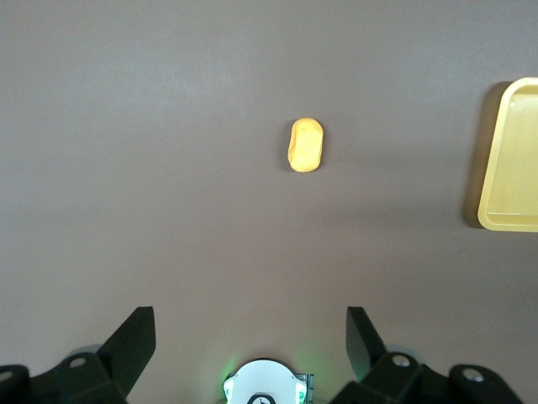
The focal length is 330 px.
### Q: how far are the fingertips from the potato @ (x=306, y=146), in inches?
about 16.6 in

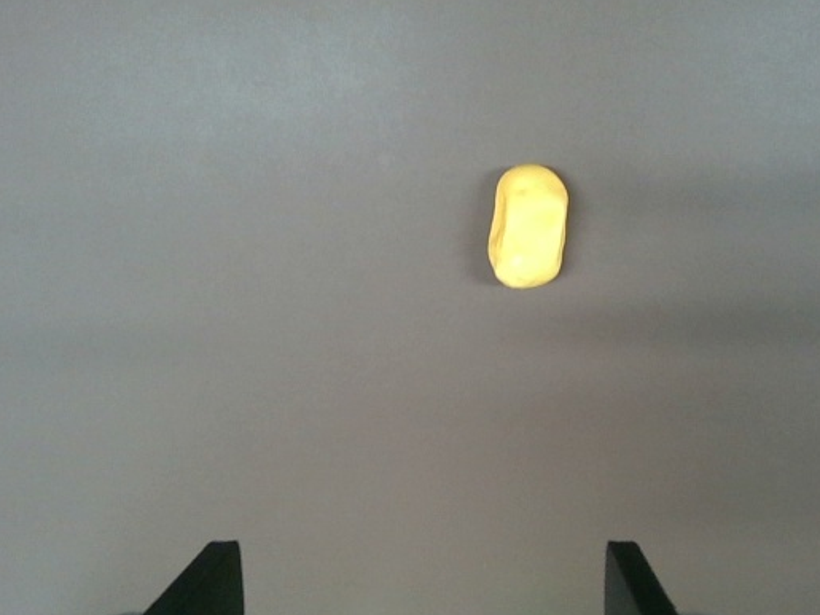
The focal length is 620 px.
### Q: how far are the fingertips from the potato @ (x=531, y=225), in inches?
about 13.1 in

